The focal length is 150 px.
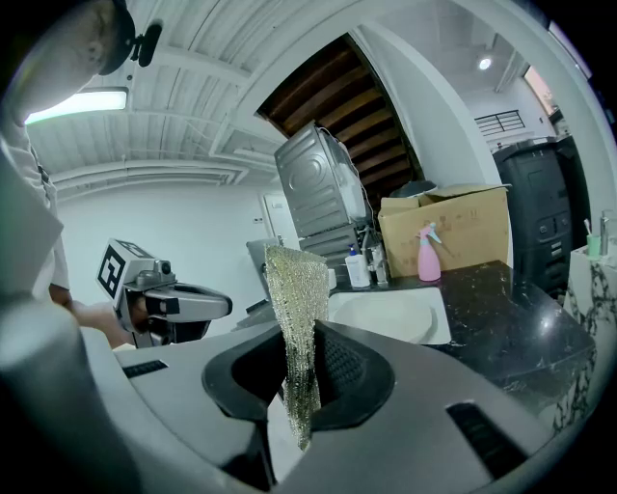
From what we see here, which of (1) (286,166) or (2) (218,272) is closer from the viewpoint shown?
(1) (286,166)

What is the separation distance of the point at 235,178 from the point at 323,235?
2.147 m

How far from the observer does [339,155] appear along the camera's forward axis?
1.085 m

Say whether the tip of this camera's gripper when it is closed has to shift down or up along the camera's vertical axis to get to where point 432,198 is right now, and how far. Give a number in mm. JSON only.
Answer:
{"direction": "up", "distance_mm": 365}

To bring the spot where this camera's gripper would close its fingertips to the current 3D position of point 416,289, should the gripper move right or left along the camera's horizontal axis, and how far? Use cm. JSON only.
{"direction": "right", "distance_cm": 41.8}

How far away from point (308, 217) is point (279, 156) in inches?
25.13

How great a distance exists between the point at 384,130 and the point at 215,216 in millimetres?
2712

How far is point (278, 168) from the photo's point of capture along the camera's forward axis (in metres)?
1.212

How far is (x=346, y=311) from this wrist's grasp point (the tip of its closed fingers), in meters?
0.471

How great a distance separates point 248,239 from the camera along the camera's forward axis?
2.380 meters

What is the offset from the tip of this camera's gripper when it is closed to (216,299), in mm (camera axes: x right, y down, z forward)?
(-95, 7, 39)

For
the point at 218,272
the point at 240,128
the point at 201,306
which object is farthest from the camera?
the point at 218,272

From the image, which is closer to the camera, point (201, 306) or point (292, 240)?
point (201, 306)

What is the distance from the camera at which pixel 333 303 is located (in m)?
0.635

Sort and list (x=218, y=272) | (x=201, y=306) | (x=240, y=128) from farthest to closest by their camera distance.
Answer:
1. (x=218, y=272)
2. (x=240, y=128)
3. (x=201, y=306)

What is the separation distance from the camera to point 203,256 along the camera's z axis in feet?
5.943

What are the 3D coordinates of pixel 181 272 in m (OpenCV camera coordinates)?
(-1.621, 0.336, 1.548)

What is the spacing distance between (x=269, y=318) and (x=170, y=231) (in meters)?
1.980

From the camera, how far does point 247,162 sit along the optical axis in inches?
82.54

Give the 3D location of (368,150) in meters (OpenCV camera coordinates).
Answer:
(0.864, -1.320, 1.703)

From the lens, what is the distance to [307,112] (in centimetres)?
133.7

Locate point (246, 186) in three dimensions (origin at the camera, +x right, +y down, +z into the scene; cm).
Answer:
(-113.7, -114.7, 254.8)

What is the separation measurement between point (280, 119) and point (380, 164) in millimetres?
1535

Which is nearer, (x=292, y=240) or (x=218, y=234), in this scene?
(x=218, y=234)

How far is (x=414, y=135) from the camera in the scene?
4.468ft

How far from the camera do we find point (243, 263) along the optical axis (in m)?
2.228

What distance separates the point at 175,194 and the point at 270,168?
5.454 feet
